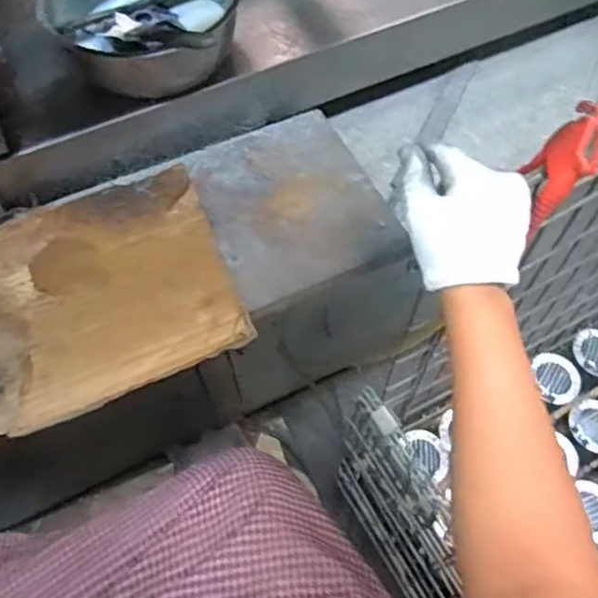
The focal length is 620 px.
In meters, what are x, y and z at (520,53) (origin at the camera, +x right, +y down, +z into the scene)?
(0.285, -0.316, 0.770)

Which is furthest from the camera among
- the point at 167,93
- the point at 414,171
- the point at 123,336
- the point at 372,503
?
the point at 372,503

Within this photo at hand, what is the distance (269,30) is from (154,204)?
22.3 centimetres

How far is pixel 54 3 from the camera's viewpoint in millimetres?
574

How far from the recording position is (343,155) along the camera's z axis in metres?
0.632

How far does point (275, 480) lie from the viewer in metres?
0.643

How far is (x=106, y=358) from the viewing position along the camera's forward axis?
0.522 m

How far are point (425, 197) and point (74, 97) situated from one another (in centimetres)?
37.3

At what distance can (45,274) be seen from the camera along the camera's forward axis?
0.561 m

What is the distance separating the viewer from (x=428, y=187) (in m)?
0.460

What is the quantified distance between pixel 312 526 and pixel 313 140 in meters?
0.378

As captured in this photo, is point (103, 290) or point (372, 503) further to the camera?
point (372, 503)

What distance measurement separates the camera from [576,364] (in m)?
1.098

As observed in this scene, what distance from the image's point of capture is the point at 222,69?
60.1cm

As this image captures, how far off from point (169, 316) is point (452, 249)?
243 millimetres

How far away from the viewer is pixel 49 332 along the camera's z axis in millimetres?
534

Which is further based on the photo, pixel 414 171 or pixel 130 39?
pixel 130 39

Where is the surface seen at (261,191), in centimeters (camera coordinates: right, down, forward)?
(-3.7, -10.8, 60.6)

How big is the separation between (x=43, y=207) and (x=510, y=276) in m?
0.437

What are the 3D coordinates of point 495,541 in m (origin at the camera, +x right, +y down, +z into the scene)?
(0.110, 0.134, 0.365)

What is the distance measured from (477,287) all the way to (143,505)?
1.367 feet

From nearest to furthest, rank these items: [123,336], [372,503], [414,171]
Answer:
[414,171] → [123,336] → [372,503]

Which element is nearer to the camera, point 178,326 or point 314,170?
point 178,326
